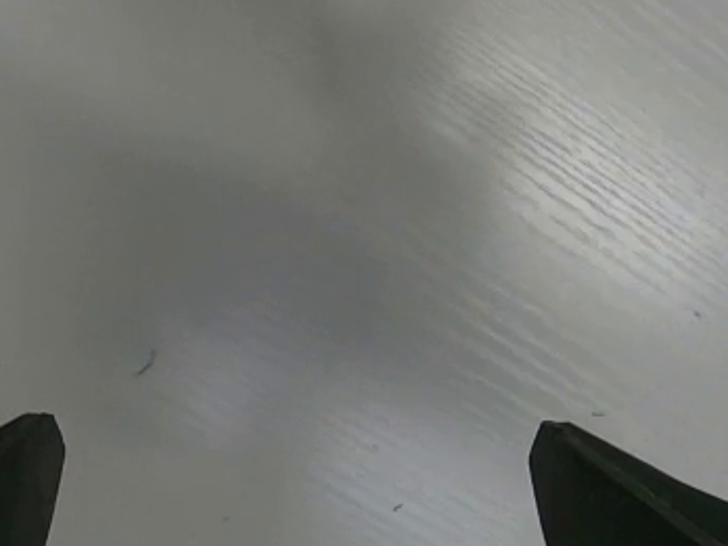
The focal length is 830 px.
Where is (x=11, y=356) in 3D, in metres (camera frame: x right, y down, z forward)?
(-0.110, 0.026, 0.247)

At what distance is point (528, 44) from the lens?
0.22 m

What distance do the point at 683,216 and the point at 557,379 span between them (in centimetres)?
5.7

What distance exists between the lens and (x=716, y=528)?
0.10 metres

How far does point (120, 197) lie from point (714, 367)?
177 millimetres

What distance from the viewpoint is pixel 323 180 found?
23.1cm

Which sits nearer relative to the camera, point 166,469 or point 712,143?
point 712,143

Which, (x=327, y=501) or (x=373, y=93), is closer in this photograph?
(x=373, y=93)

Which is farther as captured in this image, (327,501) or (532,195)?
(327,501)

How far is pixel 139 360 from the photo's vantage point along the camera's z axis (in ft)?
0.81

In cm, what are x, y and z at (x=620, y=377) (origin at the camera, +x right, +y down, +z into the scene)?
(7.4, 3.1, 24.2)

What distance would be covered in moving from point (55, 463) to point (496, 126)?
143mm

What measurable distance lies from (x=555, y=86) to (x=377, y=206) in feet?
0.18

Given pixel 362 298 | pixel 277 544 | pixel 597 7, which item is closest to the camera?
pixel 597 7

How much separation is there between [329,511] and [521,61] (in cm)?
14.4

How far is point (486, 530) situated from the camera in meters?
0.26

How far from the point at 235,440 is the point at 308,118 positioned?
0.10 m

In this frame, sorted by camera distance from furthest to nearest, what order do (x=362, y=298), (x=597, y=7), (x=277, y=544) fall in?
(x=277, y=544) > (x=362, y=298) > (x=597, y=7)

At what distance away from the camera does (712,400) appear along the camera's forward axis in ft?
0.80

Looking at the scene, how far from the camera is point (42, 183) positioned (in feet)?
0.77

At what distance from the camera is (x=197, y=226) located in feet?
0.77

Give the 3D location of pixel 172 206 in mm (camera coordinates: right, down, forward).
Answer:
(-55, -19, 234)

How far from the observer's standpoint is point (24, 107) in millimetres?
229
